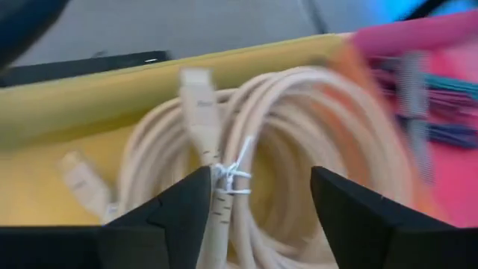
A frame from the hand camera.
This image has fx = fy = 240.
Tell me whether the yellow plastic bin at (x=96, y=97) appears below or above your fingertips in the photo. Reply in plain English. The yellow plastic bin at (x=96, y=97) appears above the fingertips in the photo.
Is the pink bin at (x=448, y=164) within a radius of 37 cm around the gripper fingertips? yes
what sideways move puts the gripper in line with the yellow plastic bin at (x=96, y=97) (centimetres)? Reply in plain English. Best guess: 11 cm to the left.
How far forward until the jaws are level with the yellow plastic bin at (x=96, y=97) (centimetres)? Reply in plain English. That'd be 6 cm.
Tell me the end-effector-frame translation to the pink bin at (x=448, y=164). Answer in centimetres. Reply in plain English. You'd move 21 cm to the right, 6 cm down and 14 cm forward.
